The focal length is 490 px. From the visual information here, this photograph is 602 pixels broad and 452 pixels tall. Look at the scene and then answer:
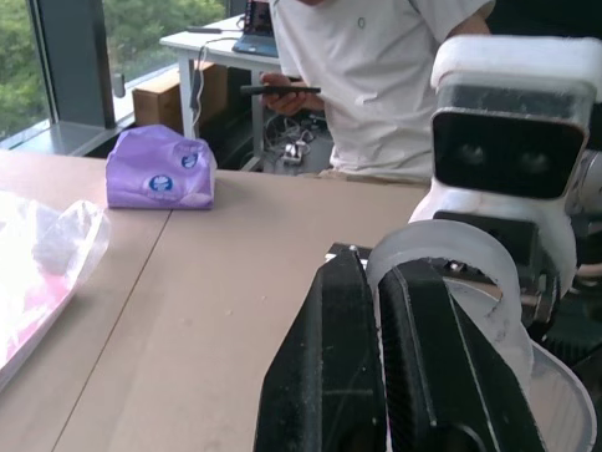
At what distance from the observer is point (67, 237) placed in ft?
1.50

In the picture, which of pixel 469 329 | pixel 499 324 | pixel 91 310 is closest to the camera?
pixel 469 329

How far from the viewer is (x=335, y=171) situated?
3.238 feet

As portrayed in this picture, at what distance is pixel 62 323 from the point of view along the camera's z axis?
0.41 meters

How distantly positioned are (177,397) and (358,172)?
687 millimetres

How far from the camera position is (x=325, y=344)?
66mm

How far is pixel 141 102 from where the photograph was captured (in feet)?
4.25

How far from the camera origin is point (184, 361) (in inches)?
15.18

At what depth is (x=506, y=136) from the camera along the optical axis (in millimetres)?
136

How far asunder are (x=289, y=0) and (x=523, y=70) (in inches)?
34.08

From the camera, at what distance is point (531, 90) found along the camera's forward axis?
0.13 meters

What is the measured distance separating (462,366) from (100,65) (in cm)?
130.8

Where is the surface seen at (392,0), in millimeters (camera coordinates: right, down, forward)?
(158, -385, 863)

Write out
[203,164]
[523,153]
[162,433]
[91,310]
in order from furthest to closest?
[203,164]
[91,310]
[162,433]
[523,153]

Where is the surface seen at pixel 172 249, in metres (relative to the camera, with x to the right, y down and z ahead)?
(-0.128, 0.025, 0.514)

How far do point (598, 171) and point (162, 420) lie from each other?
11.73 inches

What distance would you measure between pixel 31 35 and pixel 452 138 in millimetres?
1275

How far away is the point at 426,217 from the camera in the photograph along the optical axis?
174 millimetres

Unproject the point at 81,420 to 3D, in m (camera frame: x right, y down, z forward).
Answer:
(-0.143, 0.128, 0.332)

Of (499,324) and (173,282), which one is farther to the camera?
(173,282)

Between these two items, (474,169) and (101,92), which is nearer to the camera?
(474,169)

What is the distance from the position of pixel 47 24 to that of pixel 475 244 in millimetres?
1301

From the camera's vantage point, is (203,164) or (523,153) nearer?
(523,153)
